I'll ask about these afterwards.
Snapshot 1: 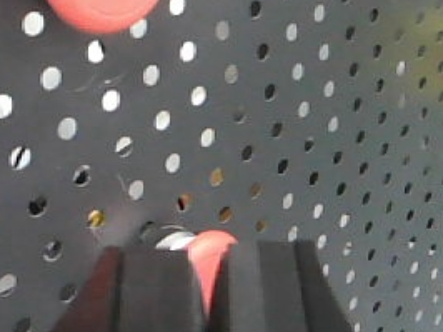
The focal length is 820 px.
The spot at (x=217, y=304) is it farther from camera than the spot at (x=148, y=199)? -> No.
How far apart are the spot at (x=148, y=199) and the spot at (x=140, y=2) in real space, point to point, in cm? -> Approximately 7.9 cm.
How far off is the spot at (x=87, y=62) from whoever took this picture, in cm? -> Approximately 23.2 cm.
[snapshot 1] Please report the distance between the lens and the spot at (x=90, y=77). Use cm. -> Approximately 23.4 cm.
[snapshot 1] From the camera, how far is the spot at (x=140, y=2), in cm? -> Approximately 20.6 cm.
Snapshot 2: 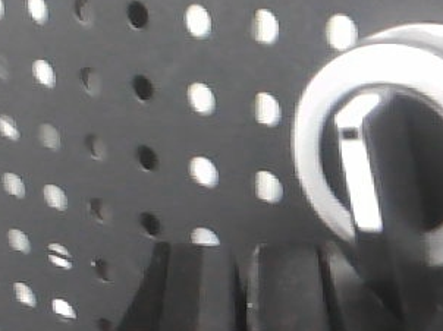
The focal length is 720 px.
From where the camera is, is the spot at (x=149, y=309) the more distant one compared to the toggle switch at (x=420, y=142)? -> No.
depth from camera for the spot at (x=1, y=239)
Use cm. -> Approximately 21.2 cm.
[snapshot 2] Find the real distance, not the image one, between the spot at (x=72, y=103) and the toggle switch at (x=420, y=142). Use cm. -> Approximately 9.1 cm.
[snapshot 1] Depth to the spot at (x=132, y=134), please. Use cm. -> Approximately 25.2 cm.
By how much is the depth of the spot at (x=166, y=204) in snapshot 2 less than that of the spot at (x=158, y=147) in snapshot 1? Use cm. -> 9.1 cm.
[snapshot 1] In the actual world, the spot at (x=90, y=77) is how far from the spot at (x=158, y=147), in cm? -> Approximately 3.8 cm.
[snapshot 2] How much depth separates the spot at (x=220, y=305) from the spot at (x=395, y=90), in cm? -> Approximately 2.2 cm.
